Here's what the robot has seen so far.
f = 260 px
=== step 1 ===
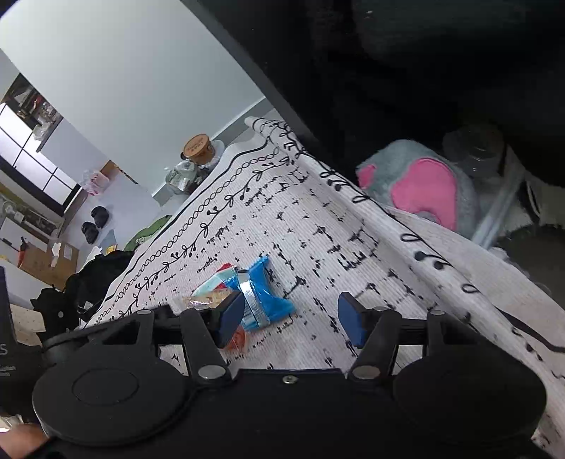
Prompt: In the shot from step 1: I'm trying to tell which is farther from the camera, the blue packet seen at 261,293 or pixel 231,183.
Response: pixel 231,183

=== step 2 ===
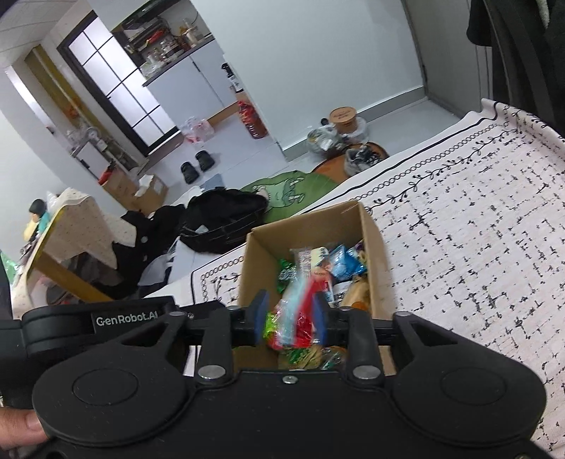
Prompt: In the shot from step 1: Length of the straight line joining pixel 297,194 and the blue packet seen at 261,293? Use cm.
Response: 10.3

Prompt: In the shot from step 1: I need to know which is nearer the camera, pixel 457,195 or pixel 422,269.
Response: pixel 422,269

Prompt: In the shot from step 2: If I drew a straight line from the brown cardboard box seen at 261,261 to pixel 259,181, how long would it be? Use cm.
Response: 109.8

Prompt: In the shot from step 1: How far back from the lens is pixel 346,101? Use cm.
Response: 17.9

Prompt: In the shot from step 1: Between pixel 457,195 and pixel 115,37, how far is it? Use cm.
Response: 122.4

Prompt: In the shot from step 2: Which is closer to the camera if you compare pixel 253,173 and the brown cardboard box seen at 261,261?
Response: brown cardboard box seen at 261,261

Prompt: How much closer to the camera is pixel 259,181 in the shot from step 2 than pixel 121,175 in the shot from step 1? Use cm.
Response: 36.4

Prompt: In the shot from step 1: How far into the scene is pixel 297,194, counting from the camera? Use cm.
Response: 25.3

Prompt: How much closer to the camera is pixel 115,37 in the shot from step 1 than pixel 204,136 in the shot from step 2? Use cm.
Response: 147.8

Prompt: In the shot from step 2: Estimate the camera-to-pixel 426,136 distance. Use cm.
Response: 109.3

